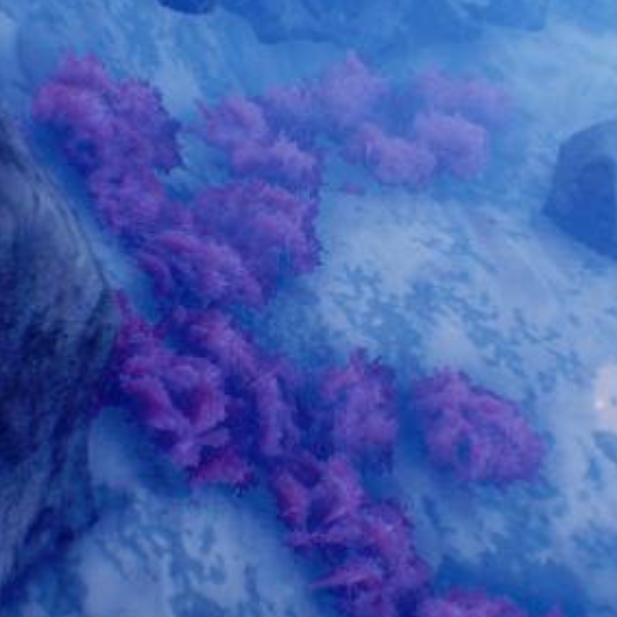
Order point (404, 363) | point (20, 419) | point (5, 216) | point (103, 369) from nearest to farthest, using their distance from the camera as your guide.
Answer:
point (5, 216)
point (20, 419)
point (103, 369)
point (404, 363)

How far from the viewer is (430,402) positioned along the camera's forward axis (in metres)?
8.08

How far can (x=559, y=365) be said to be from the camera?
29.6 feet

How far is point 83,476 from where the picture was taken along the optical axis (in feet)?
15.3

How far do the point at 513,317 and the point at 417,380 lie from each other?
6.69ft

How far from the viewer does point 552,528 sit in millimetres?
7707

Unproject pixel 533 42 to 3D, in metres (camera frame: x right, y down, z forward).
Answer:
(4.46, -5.31, 13.53)

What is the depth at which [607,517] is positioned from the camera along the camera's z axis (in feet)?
25.8

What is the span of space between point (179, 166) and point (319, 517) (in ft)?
15.0

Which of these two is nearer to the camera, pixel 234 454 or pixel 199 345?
pixel 234 454

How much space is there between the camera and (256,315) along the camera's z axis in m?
7.86

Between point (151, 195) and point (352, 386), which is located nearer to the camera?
point (151, 195)

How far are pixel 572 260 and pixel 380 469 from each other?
487cm

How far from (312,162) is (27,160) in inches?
245

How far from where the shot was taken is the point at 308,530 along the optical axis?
660 centimetres

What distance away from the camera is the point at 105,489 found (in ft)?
17.0

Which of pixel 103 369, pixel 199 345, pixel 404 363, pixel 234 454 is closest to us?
pixel 103 369

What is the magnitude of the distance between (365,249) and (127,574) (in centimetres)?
557

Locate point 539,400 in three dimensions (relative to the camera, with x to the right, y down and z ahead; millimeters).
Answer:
(2863, 1102, 8697)

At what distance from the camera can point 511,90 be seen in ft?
41.8

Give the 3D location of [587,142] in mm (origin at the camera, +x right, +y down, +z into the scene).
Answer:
(4075, -2448, 10034)

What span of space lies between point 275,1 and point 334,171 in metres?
3.30

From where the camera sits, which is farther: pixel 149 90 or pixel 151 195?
pixel 149 90
